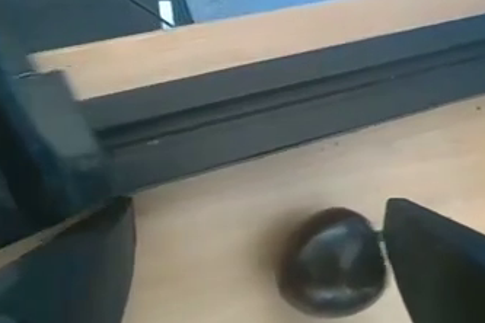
Operator: For alignment with the dark maroon cherry near 334,266, what lateral step should the arm take in inches?
Robot: right by 0.5 inches
Operator: How much should the hand move up or down, in its own frame, to line up with the dark maroon cherry near 334,266 in inches?
Robot: down by 0.3 inches
